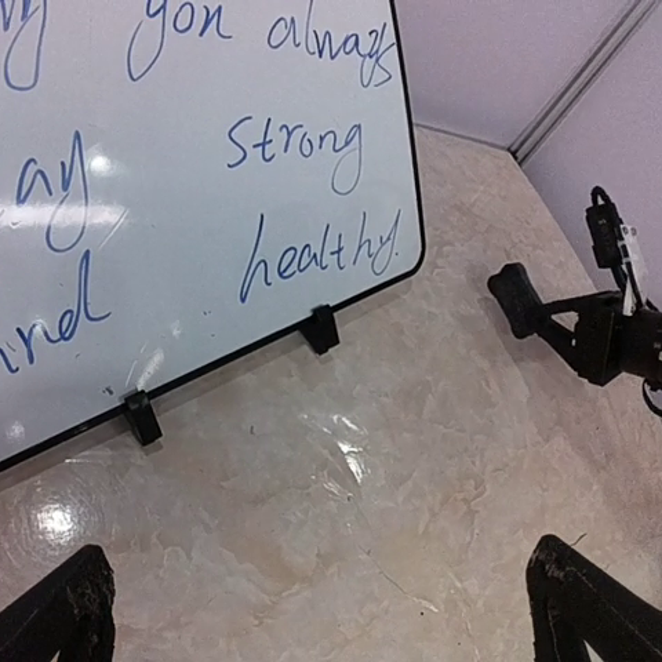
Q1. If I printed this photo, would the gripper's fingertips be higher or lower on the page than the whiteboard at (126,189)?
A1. lower

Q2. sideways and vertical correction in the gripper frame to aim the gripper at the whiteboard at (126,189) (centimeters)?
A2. left: 10.1 cm and up: 4.9 cm

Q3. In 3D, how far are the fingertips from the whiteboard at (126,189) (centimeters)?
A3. ~22.1 cm

